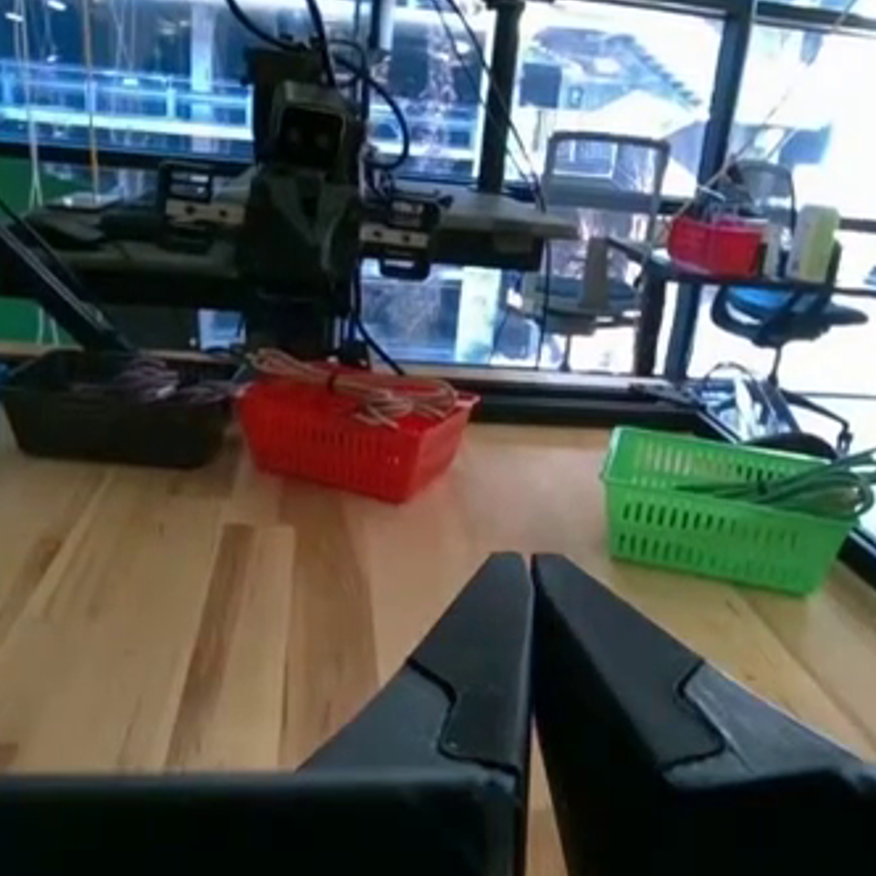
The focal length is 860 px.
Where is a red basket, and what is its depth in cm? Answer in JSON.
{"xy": [357, 426], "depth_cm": 57.7}
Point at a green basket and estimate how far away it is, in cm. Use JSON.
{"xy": [732, 515], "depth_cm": 51.1}
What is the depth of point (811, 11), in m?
3.52
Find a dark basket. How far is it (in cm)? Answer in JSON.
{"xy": [120, 405], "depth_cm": 58.7}
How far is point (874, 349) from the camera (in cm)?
396.1
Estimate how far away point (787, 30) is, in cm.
353.3
